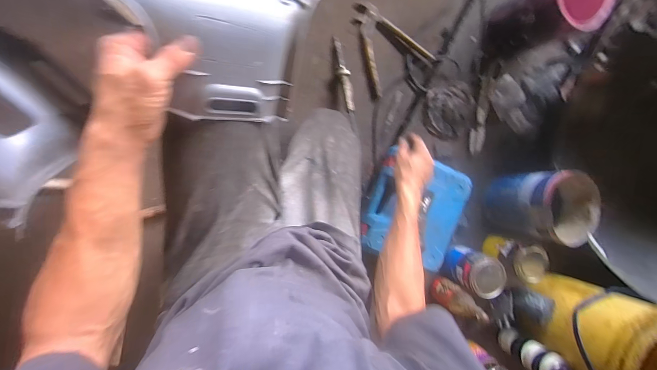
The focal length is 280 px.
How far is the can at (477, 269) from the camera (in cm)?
75.8
